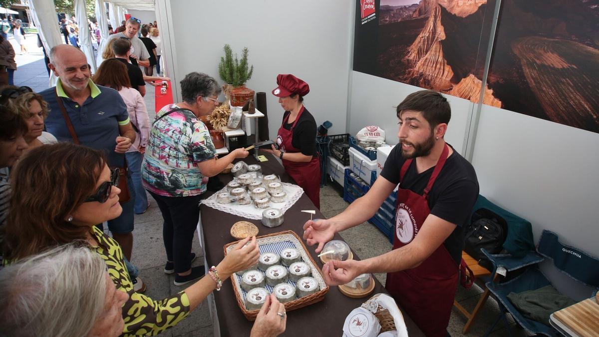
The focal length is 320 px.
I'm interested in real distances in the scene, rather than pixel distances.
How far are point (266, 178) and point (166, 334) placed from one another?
5.01 ft

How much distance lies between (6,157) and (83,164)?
949 mm

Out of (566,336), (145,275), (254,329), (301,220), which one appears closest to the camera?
(254,329)

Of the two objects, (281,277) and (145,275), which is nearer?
(281,277)

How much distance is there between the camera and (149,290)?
3045mm

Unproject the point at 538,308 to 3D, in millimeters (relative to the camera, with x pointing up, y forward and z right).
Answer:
(-974, 2203, 1668)

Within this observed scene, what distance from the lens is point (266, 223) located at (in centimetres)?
233

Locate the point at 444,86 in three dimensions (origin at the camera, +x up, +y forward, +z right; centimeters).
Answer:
(89, 342, 157)

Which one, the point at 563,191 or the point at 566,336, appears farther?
the point at 563,191

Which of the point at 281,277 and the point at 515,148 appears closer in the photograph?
the point at 281,277

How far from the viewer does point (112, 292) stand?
1000 mm

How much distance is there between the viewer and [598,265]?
7.34 feet

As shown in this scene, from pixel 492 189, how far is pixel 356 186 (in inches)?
68.4

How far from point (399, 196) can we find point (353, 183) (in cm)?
251

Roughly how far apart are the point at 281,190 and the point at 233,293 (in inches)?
46.4

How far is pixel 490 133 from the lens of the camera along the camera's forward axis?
2965mm

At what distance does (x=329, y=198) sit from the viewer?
486 centimetres

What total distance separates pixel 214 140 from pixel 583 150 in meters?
3.25

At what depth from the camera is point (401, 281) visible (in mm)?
1903

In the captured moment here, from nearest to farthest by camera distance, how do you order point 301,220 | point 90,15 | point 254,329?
point 254,329 → point 301,220 → point 90,15

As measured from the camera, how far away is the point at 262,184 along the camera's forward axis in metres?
2.86

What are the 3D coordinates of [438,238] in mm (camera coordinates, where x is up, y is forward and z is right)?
(-348, 1575, 690)

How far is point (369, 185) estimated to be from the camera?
4078 millimetres
